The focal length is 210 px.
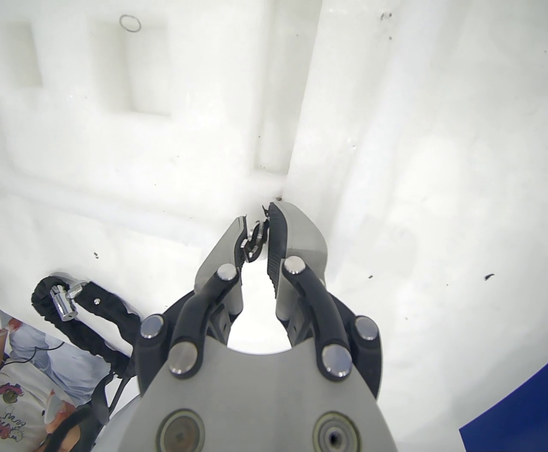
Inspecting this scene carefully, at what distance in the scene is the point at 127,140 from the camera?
16.2 centimetres

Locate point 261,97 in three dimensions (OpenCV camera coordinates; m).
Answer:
(-0.005, -0.076, 0.130)

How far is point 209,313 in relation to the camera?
0.228 feet

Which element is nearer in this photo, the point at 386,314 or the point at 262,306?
the point at 386,314

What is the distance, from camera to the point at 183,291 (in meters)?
0.236

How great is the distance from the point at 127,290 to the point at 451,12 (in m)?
0.387

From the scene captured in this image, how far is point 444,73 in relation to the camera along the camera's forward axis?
10.6 cm

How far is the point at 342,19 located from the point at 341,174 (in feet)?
0.282

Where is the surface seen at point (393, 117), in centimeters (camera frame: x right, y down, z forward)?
(7.5, -5.9, 12.0)

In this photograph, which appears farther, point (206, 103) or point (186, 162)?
point (186, 162)

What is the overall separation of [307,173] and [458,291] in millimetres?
164

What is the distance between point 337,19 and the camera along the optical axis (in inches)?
4.07

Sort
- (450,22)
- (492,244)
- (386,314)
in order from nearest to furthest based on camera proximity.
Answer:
1. (450,22)
2. (492,244)
3. (386,314)

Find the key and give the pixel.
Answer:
(254, 240)

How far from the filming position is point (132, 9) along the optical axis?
115 millimetres

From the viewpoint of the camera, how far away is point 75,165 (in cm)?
18.6

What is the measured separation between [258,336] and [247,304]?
0.175 feet

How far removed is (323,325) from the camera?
66mm

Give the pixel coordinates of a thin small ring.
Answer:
(130, 22)
